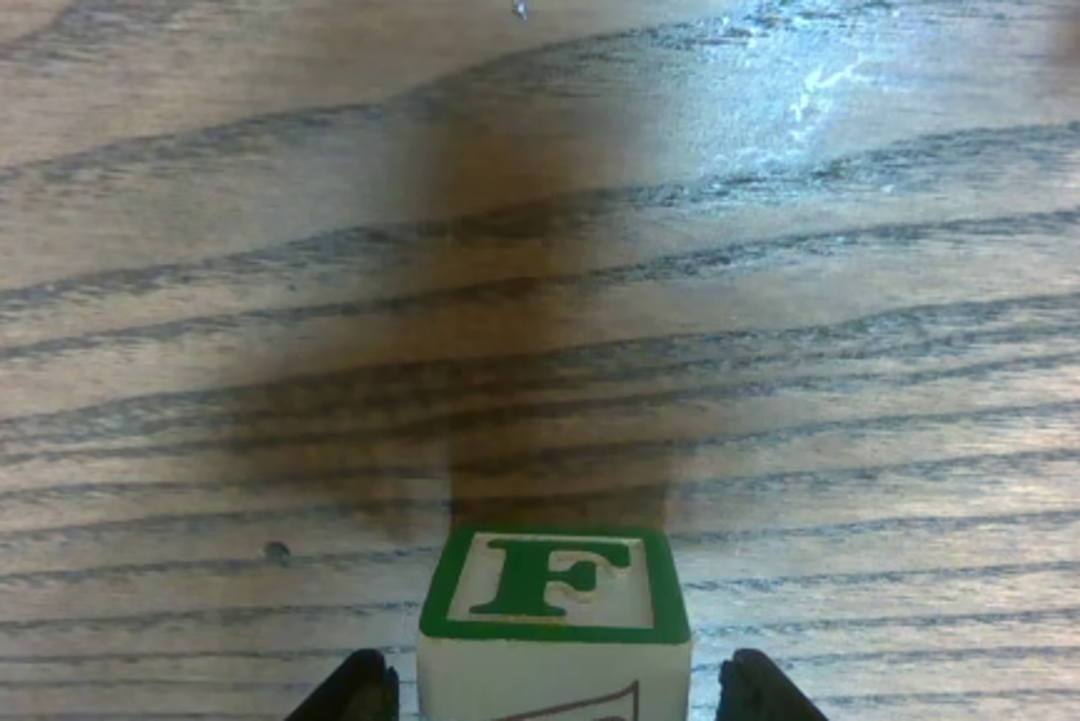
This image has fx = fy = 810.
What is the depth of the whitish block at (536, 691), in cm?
7.9
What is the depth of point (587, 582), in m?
0.089
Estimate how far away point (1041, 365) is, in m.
0.105
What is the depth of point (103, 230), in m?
0.104
